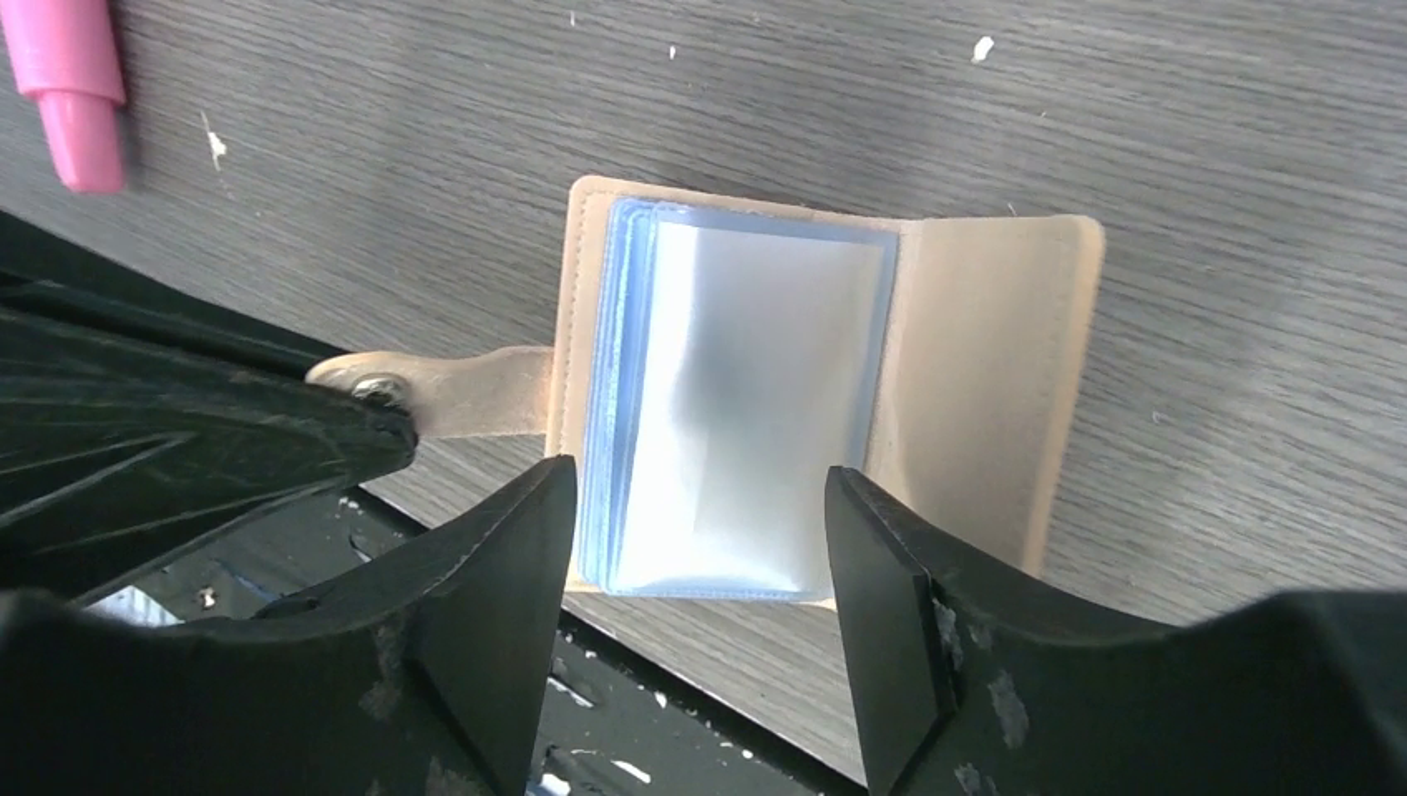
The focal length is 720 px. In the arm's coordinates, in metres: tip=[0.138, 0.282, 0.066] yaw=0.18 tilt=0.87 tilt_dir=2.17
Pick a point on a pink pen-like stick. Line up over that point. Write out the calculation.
Pink pen-like stick: at (60, 45)
Where the gripper would land: (737, 462)
Error right in the image ≈ -0.275 m
Error up in the image ≈ 0.136 m
Image right, in the arm's axes = (cos(yaw), sin(yaw)) = (cos(0.18), sin(0.18)) = (0.984, 0.179)
Image up, in the arm's axes = (-sin(yaw), cos(yaw)) = (-0.179, 0.984)
Move = error right * image right + error up * image up = -0.275 * (0.984, 0.179) + 0.136 * (-0.179, 0.984) = (-0.295, 0.085) m
Target = tip + move = (0.138, 0.282) + (-0.295, 0.085) = (-0.157, 0.367) m
Distance to move = sqrt((-0.295)^2 + 0.085^2) = 0.307 m
Lined up before the move (within 0.02 m)? 0.307 >= 0.02, so no
